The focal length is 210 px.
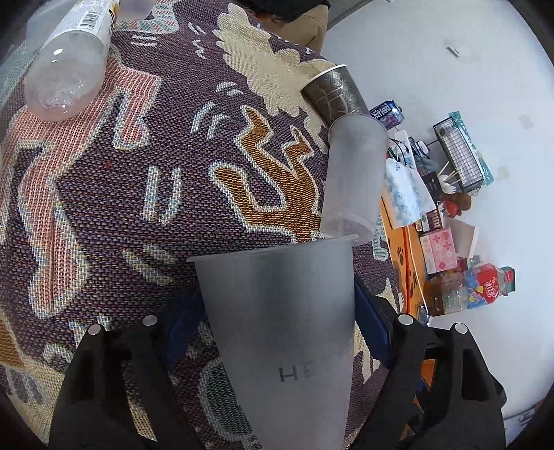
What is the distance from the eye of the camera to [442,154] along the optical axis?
662 mm

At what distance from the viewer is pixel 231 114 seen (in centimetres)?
18.3

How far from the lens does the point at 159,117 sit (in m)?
0.13

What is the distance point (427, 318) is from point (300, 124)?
1.903ft

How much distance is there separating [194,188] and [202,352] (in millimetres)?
109

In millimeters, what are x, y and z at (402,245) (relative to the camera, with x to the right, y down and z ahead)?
(283, 54, 419)

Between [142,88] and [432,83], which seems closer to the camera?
[142,88]

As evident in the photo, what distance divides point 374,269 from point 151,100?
327mm

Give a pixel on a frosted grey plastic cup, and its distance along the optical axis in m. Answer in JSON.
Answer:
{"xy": [280, 311], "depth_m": 0.082}

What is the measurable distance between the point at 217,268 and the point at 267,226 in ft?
0.29

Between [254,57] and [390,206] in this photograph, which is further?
[390,206]

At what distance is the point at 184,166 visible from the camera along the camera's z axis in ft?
0.45

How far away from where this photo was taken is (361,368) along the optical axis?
201 mm

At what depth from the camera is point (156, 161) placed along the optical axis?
4.91 inches

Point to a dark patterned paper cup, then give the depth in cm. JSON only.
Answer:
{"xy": [332, 93], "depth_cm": 25.8}

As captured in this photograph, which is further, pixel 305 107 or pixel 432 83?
pixel 432 83

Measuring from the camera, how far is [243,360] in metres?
0.09

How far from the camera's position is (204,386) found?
0.325 feet

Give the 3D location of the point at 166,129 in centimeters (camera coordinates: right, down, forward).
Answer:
(-8.4, -7.0, 13.5)

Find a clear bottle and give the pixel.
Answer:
[69,69]
